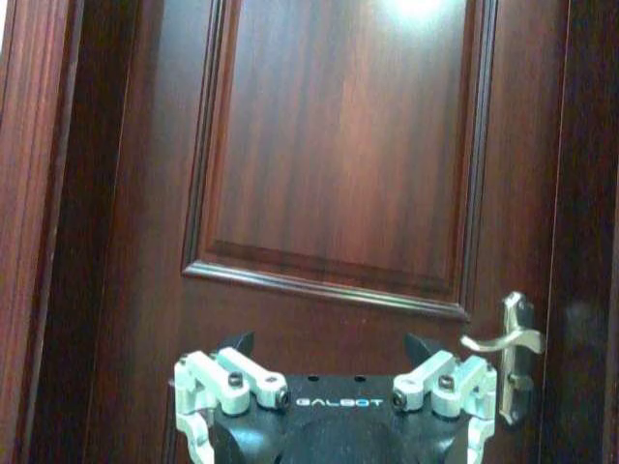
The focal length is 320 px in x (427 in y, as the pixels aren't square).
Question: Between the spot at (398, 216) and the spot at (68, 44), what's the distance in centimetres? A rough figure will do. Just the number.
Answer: 45

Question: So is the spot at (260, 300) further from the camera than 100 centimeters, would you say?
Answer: no

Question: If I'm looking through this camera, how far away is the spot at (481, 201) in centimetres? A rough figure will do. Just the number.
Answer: 47

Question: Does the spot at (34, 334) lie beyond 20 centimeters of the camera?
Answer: yes

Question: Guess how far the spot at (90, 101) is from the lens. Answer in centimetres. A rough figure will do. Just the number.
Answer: 40

